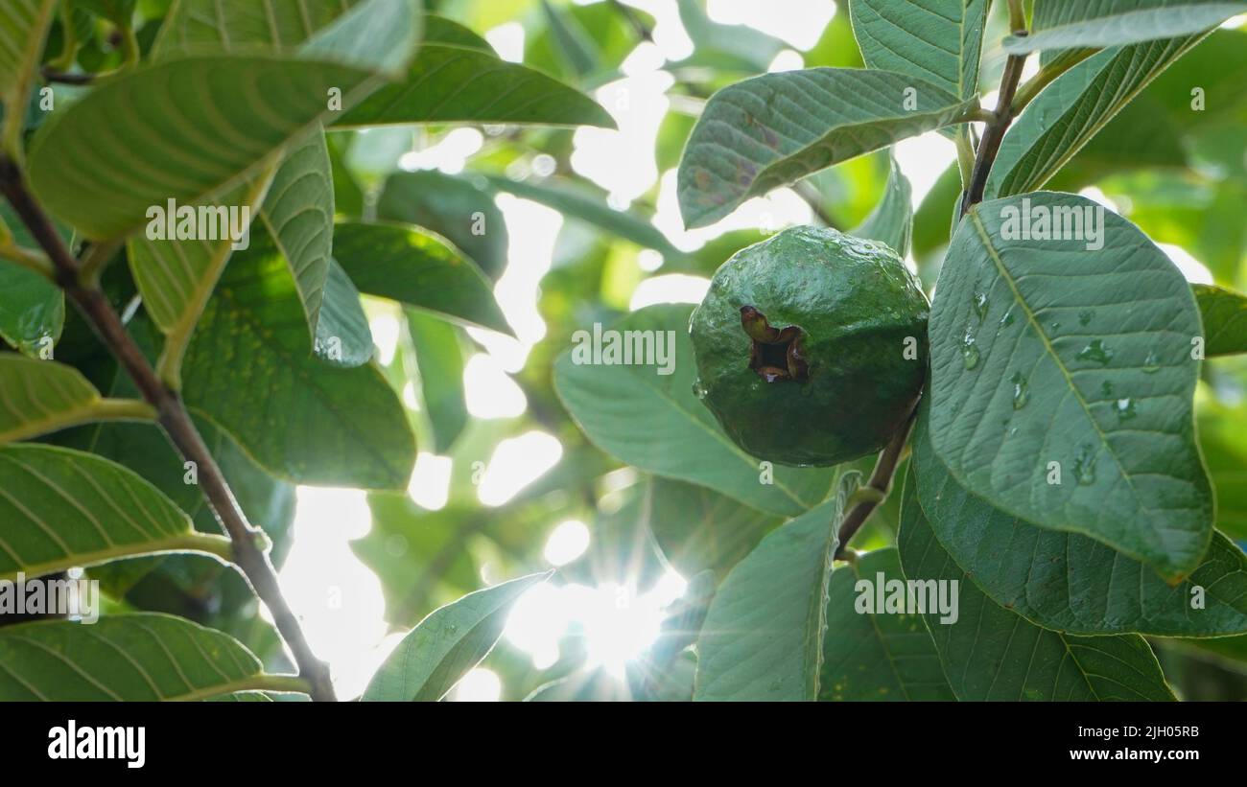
<question>i need the depth for the brown branch at pixel [994, 131]</question>
<answer>17.0in.</answer>
<question>i need the depth for the dried calyx remnant at pixel [773, 348]</question>
<answer>17.3in.</answer>
<question>i need the depth for the guava fruit at pixel [811, 346]</question>
<answer>17.0in.</answer>
<question>i need the depth for the green leaf at pixel [1072, 380]</question>
<answer>15.3in.</answer>
<question>i need the depth for the point at [1138, 506]</question>
<answer>14.3in.</answer>
<question>i need the depth for the point at [1158, 456]</question>
<answer>14.4in.</answer>
<question>What's the range from the camera to the point at [372, 444]?</question>
<answer>21.7in.</answer>
<question>I'd like to know the distance between the guava fruit at pixel [811, 346] and the dried calyx remnant at pixel [773, 348].</question>
<answer>0.5in.</answer>
